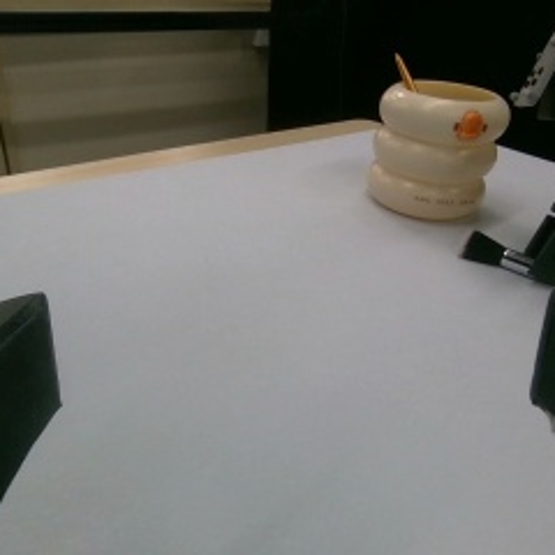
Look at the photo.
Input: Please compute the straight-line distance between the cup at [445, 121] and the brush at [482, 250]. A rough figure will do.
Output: 10 cm.
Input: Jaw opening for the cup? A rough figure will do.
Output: 10 cm.
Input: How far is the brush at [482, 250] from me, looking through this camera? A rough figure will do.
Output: 37 cm.
